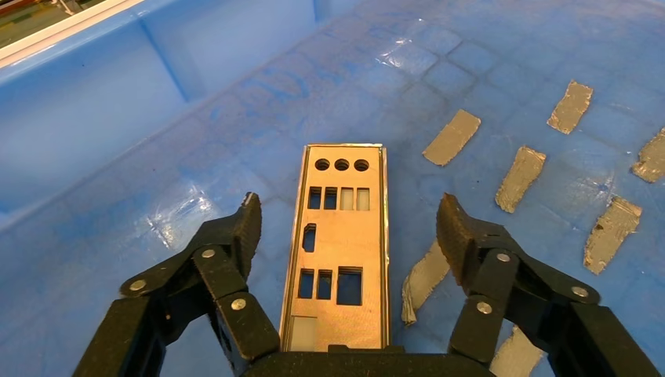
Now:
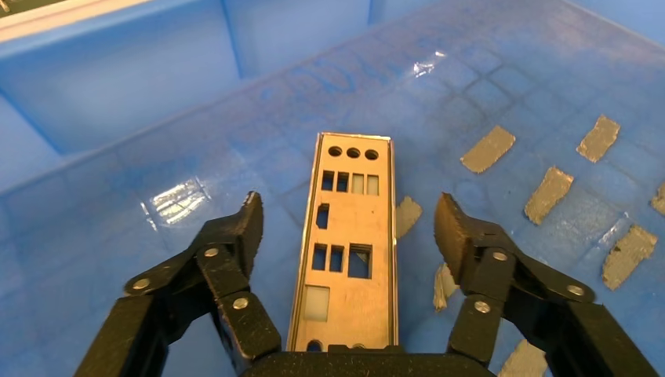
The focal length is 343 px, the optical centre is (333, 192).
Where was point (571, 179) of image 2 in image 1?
[543, 157]
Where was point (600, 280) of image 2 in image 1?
[582, 264]
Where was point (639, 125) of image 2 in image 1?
[613, 85]
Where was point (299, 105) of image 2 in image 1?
[250, 120]
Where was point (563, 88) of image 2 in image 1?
[529, 57]
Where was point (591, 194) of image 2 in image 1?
[567, 170]
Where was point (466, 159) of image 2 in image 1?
[429, 152]
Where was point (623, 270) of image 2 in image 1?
[606, 250]
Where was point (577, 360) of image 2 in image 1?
on the gripper
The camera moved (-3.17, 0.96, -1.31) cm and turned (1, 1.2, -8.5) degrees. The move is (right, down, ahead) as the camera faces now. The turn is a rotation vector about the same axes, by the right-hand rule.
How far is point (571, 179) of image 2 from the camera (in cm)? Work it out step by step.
In image 1: (543, 157)
Lens distortion: small
Without the rotation = (543, 157) rotated by (-1, -1.2, 8.5) degrees = (535, 194)
Disparity in x = 535 - 571 = -36 px
Pixels from centre = 535 - 333 = 202 px
Depth = (focal length * move right - pixels from centre * move ahead) / disparity = (343 * (-3.17) - 202 * (-1.31)) / (-36) = (-1087.31 - (-264.62)) / (-36) = -822.69 / (-36) = 22.9 cm
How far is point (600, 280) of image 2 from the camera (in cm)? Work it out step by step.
In image 1: (582, 264)
Lens distortion: small
Without the rotation = (582, 264) rotated by (-1, -1.2, 8.5) degrees = (559, 304)
Disparity in x = 559 - 600 = -41 px
Pixels from centre = 559 - 333 = 226 px
Depth = (focal length * move right - pixels from centre * move ahead) / disparity = (343 * (-3.17) - 226 * (-1.31)) / (-41) = (-1087.31 - (-296.06)) / (-41) = -791.25 / (-41) = 19.3 cm
